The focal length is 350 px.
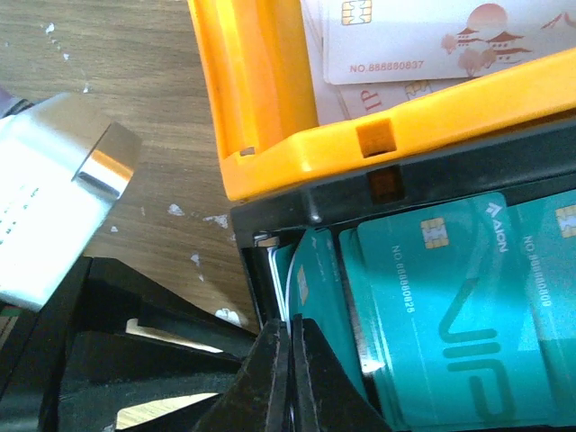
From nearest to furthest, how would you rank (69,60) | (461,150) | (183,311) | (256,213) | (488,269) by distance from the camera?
(461,150), (256,213), (488,269), (183,311), (69,60)

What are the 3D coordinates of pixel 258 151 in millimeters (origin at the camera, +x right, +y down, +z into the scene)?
(-10, -21, 115)

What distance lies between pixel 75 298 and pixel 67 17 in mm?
154

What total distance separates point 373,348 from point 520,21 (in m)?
0.13

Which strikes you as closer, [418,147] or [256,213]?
[418,147]

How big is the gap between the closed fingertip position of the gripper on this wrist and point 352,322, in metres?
0.04

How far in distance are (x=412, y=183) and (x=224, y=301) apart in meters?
0.12

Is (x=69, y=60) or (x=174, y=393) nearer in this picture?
(x=174, y=393)

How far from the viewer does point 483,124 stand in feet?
0.21

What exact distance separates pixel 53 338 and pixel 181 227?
0.268 feet

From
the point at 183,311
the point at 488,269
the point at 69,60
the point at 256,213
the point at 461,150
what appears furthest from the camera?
the point at 69,60

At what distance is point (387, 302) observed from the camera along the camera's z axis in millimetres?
121

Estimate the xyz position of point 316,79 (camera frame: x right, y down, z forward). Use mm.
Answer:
(11, -58, 149)

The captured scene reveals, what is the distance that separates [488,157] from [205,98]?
133 millimetres

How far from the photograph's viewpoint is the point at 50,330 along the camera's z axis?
100 millimetres

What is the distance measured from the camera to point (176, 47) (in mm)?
166

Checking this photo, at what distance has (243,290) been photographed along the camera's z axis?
16.7 cm

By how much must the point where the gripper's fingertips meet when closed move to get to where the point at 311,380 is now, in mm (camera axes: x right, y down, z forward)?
(4, -4, -33)

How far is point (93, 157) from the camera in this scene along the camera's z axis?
7.7 cm

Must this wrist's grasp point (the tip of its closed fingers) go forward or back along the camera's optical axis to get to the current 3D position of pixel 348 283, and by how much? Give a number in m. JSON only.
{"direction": "forward", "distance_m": 0.030}

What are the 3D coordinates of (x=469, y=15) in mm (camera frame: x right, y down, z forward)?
(67, -75, 130)

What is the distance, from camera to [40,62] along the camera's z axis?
0.19 metres

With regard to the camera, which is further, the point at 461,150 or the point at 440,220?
the point at 440,220

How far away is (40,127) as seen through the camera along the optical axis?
0.236 feet

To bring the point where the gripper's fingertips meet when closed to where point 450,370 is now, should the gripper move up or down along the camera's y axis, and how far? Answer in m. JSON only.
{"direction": "down", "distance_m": 0.019}

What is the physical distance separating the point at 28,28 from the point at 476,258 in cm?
24.5

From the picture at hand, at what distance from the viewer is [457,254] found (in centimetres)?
11.6
